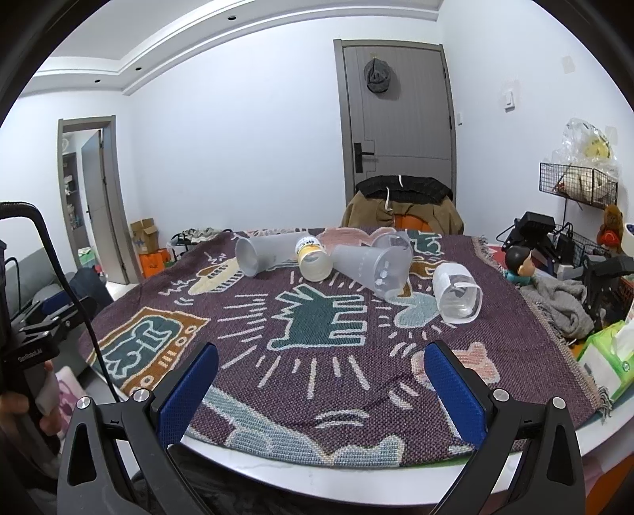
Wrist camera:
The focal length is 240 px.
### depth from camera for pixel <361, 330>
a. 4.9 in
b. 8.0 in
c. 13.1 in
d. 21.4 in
c

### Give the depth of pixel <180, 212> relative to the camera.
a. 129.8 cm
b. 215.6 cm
b

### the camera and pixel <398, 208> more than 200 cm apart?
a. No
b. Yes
a

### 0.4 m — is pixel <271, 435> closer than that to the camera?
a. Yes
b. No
a

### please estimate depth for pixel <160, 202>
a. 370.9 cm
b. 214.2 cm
b

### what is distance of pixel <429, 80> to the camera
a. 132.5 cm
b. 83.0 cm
a

